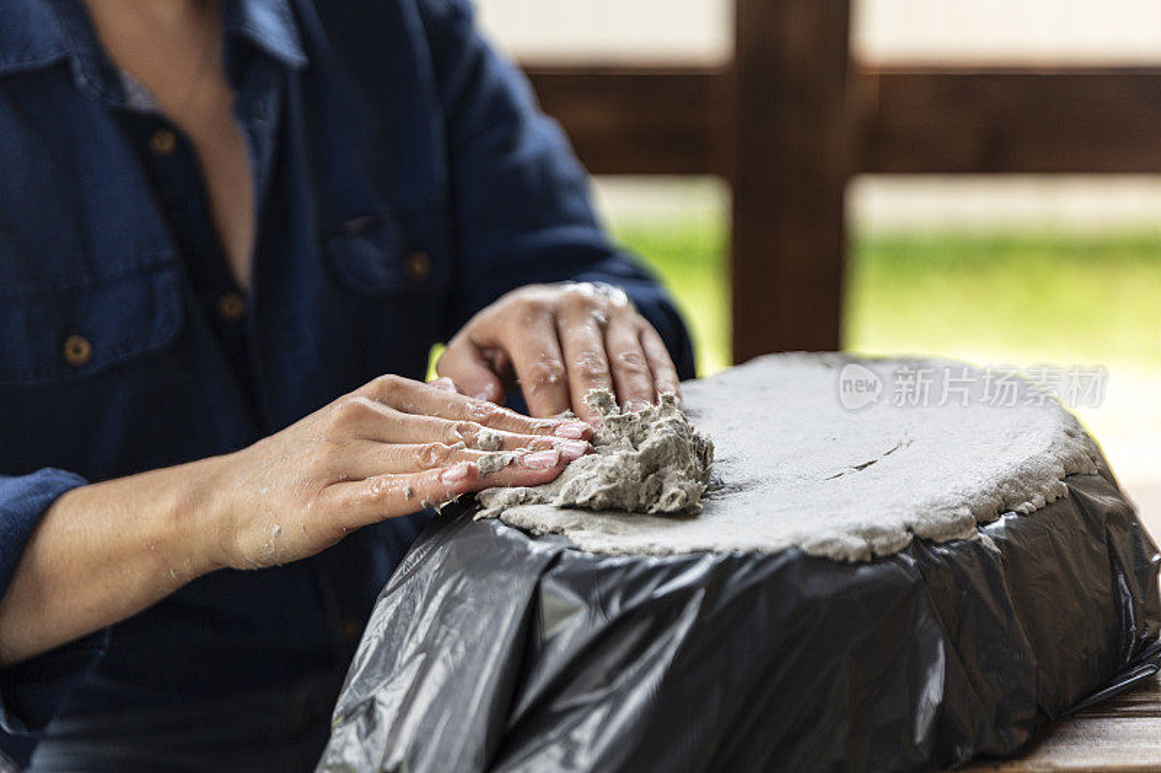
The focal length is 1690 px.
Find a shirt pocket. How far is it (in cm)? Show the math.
Pixel: (380, 257)
Edge pixels: (324, 232), (440, 284)
Size in pixels = sqrt((440 - 324)^2 + (284 - 232)^2) = 127 px
Actual size ≈ 6.7 cm
Depth = focal length * actual size / size in pixels = 1690 * 6.7 / 127 = 89.2 cm
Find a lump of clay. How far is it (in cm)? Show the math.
Pixel: (626, 466)
Edge pixels: (483, 503), (710, 443)
Size in pixels = sqrt((710 - 483)^2 + (503 - 443)^2) = 235 px
Actual size ≈ 9.3 cm
Depth = focal length * actual size / size in pixels = 1690 * 9.3 / 235 = 66.9 cm
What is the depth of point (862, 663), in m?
0.626
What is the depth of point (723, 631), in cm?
61.6
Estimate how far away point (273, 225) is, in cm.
86.8
